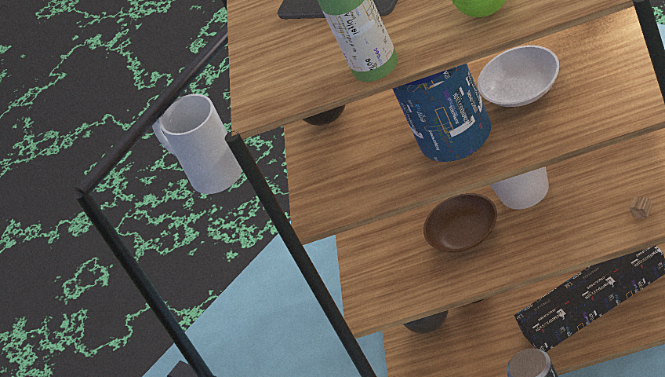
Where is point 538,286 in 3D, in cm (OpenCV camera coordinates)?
(27.0, 12.8, 211.0)

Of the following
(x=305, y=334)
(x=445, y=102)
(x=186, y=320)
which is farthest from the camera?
(x=186, y=320)

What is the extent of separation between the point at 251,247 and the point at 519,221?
148.6 cm

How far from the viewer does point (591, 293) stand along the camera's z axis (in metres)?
2.015

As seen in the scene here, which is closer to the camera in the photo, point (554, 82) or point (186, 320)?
point (554, 82)

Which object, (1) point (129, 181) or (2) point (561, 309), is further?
(1) point (129, 181)

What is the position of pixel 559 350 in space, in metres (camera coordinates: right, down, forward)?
(0.286, 0.204, 2.023)

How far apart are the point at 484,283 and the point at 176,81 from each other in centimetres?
46.2

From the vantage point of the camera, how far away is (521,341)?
205.6cm

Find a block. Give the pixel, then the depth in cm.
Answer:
(641, 207), 187.5 cm

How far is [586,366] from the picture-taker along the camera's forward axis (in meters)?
2.001

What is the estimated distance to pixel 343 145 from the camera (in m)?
1.902

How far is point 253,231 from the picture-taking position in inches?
134.58

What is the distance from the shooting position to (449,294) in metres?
1.917

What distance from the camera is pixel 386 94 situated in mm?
1938

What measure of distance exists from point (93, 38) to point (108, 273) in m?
0.888

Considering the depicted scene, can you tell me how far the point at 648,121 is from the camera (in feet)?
5.724

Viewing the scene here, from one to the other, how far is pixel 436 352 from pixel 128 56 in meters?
2.126
